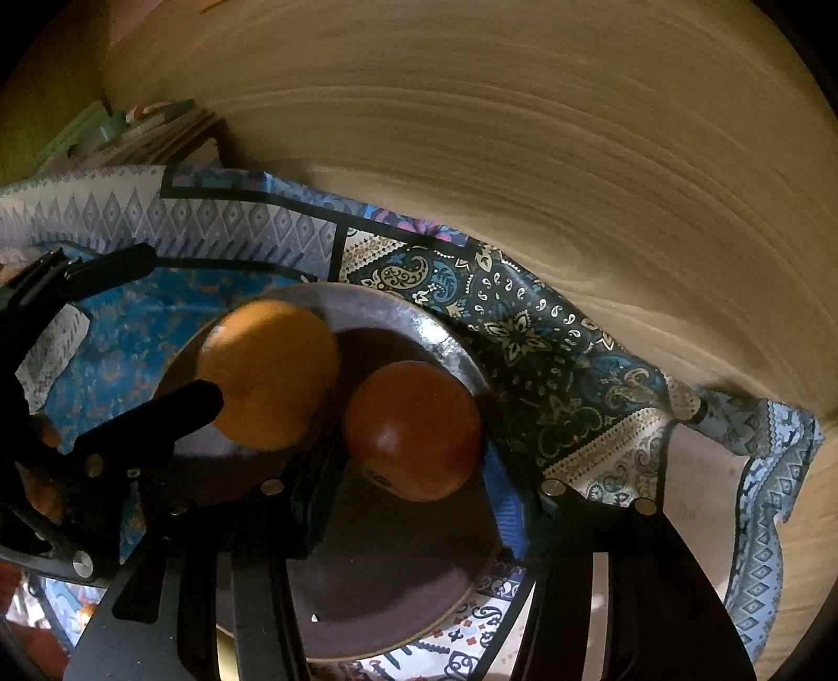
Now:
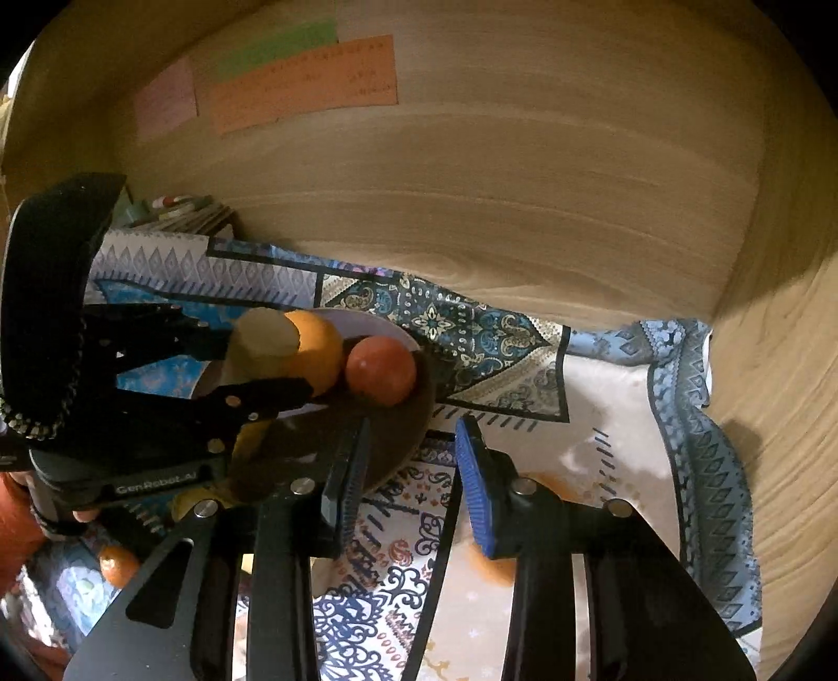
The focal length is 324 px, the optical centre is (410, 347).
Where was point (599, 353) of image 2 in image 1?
[724, 441]
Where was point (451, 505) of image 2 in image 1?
[492, 646]
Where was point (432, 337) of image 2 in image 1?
[512, 355]
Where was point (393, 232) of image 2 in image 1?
[479, 175]
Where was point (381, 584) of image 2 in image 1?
out of view
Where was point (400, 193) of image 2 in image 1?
[508, 109]
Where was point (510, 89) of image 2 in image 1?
out of view
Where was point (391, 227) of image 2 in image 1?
[479, 165]
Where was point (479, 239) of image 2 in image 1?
[630, 228]
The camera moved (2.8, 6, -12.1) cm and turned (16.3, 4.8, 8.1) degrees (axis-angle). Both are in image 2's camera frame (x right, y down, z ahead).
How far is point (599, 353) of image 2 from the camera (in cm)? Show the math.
In image 1: (724, 441)
Lens distortion: too large to triangulate
Estimated depth ~ 24.0 cm
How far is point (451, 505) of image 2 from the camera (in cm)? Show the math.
In image 1: (492, 646)
Lens distortion: too large to triangulate
Estimated depth ~ 18.1 cm
